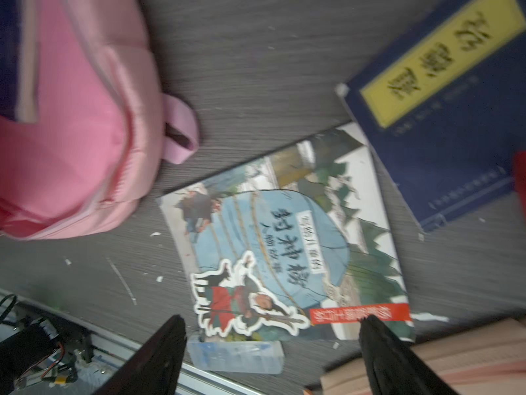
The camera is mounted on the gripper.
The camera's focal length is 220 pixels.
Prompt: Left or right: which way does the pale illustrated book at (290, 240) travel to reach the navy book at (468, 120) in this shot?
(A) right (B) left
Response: (A)

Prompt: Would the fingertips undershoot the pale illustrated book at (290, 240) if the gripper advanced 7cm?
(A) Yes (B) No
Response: (A)

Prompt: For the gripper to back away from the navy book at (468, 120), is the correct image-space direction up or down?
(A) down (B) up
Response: (A)

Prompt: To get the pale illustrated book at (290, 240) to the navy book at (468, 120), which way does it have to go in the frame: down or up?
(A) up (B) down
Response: (A)

